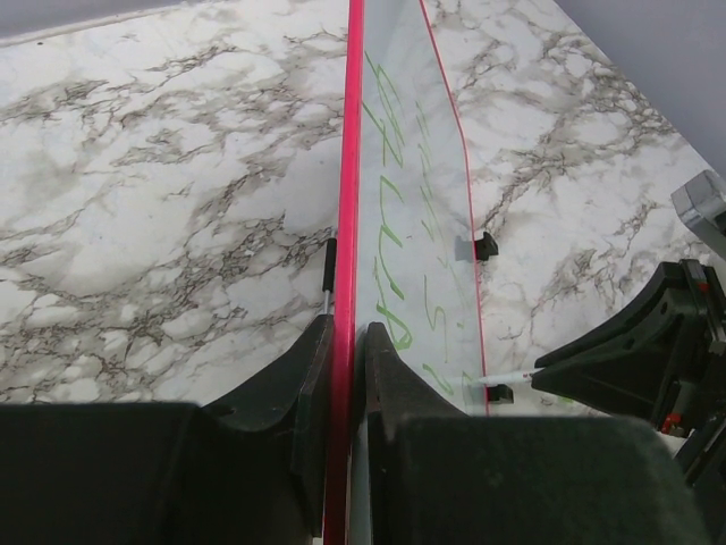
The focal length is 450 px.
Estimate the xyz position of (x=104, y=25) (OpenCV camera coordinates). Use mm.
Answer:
(-279, -269, 469)

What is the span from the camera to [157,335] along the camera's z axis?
362 millimetres

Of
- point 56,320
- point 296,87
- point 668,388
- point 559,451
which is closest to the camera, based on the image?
point 559,451

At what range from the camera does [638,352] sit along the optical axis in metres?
0.275

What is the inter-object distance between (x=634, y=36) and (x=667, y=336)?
609 mm

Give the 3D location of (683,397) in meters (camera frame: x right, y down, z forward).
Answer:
(0.195, 0.074, 0.269)

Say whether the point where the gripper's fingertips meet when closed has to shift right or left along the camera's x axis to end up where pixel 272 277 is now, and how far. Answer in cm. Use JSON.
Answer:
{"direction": "left", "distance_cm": 7.9}

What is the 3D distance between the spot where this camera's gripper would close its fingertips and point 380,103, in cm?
10.3

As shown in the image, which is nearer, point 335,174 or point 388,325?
point 388,325

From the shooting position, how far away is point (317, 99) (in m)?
0.502

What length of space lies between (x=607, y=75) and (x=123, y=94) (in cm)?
66.1

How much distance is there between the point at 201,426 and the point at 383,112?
0.177m

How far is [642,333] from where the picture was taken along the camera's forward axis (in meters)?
0.273

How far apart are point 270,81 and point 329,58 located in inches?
3.36

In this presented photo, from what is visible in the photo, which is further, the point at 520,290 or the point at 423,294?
the point at 520,290

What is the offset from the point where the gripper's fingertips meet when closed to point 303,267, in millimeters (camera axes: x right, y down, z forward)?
(-52, -29, 269)

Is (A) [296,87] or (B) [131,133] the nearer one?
(B) [131,133]

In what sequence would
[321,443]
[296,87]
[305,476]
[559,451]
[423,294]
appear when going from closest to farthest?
[559,451] < [305,476] < [321,443] < [423,294] < [296,87]

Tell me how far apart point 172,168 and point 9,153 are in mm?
135

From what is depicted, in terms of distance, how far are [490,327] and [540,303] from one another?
7.0 centimetres

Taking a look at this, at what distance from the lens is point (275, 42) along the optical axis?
1.708ft

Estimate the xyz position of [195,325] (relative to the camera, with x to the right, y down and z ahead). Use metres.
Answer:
(-0.144, 0.040, 0.374)

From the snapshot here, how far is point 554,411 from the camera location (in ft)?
1.402

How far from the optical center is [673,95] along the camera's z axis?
0.657m

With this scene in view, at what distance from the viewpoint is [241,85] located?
18.99 inches

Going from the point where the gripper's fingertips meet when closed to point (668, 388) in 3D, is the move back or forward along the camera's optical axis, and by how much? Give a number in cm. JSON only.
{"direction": "forward", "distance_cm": 12.4}

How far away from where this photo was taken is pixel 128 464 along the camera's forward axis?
0.031 m
